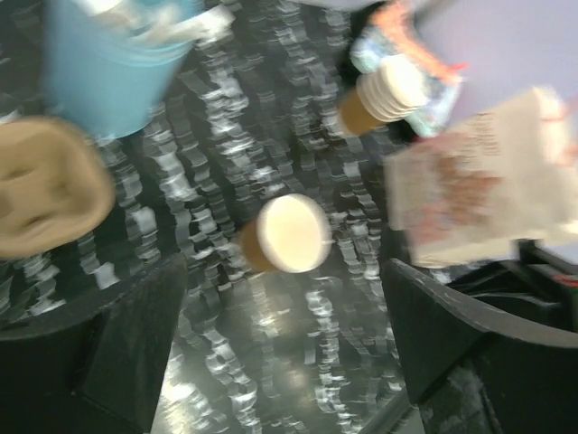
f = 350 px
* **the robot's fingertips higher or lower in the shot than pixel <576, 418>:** higher
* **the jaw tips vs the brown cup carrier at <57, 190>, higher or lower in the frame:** lower
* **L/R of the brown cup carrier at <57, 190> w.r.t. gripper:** left
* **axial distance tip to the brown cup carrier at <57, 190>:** 0.150 m
